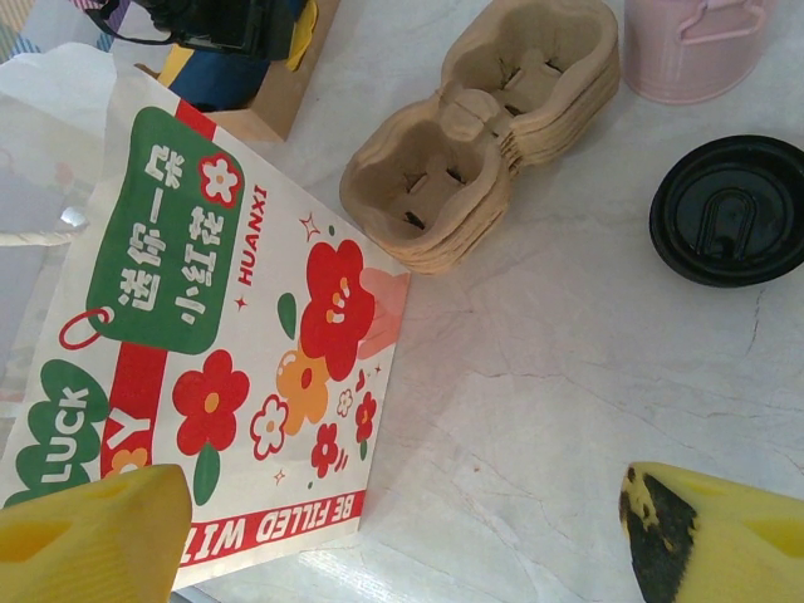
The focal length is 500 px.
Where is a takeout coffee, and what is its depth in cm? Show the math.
Pixel: (729, 211)
Opposite edges: (726, 137), (726, 287)
Size in the image = 287 - 137 = 150 px
True size ≈ 9.0 cm
Depth = focal length · true size / size in the image = 500 · 9.0 / 150 = 30.0 cm
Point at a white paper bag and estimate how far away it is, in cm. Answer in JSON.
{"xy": [228, 315], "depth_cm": 22.8}
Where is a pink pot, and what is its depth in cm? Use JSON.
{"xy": [691, 43], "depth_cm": 31.0}
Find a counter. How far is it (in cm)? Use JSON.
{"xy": [565, 402], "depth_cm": 34.1}
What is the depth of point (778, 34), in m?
0.353
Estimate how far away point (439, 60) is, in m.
0.467
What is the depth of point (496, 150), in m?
0.322
